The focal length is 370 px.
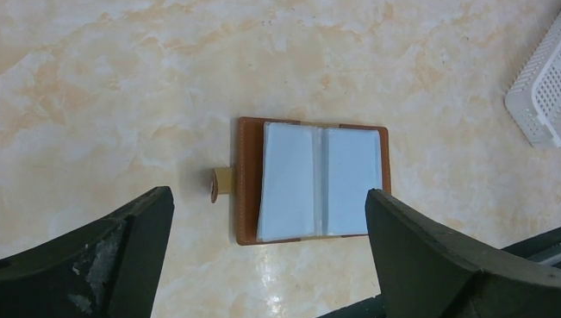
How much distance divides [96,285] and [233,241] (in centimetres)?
22.2

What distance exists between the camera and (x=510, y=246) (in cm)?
45.2

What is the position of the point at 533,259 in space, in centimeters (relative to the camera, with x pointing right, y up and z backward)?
(30.8, -12.3, -46.4)

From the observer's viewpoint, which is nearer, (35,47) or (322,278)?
(35,47)

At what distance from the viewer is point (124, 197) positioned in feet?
0.883

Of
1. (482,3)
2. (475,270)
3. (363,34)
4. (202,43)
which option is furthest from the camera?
(482,3)

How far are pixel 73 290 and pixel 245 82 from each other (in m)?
0.257

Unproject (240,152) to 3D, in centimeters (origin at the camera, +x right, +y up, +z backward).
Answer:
(-3.2, 0.5, -30.0)

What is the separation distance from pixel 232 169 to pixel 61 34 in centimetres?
15.9

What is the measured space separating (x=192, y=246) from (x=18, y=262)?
0.221 m

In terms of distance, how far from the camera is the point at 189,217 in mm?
289

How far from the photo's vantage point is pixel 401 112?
0.386 metres

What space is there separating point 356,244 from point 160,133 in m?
0.204

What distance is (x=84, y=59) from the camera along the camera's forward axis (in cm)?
26.1

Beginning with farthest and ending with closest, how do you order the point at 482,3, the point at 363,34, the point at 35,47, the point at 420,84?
the point at 482,3
the point at 420,84
the point at 363,34
the point at 35,47

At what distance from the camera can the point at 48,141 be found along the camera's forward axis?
0.818 feet

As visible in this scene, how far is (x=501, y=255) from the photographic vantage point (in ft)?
0.280

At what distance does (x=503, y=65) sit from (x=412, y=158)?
19.1cm

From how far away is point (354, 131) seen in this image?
0.349 metres

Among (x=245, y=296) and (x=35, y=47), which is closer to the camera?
(x=35, y=47)

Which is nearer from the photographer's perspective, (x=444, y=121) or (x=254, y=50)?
(x=254, y=50)

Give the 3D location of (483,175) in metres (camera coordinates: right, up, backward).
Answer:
(0.233, -0.019, -0.435)

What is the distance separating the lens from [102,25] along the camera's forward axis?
26.7 centimetres
